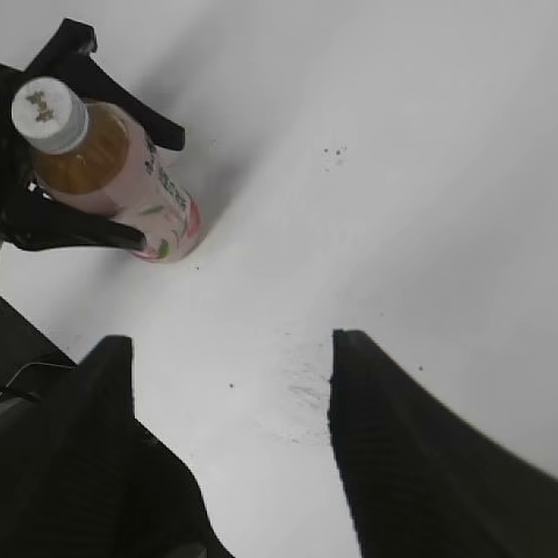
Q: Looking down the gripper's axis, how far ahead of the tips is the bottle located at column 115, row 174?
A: approx. 180mm
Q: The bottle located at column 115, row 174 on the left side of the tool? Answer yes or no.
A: yes
